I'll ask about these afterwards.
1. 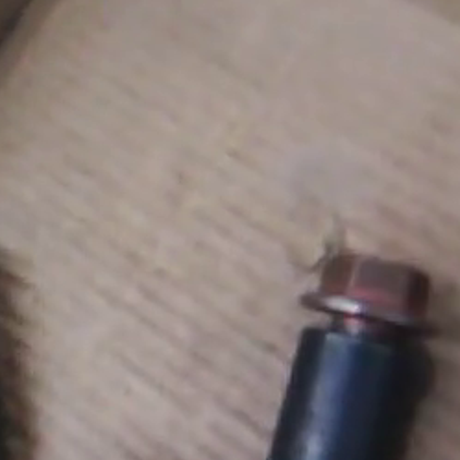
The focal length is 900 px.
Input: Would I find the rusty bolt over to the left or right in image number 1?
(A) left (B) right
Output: (B) right
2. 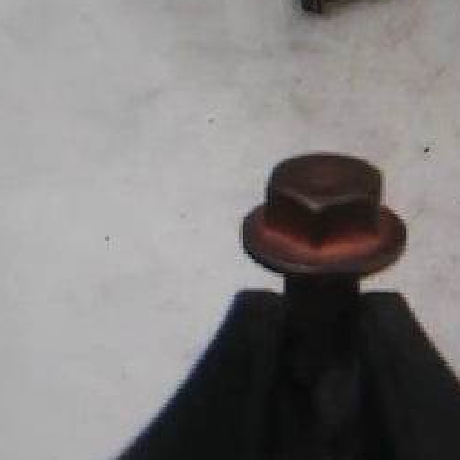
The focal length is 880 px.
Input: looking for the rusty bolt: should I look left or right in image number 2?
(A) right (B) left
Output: (A) right
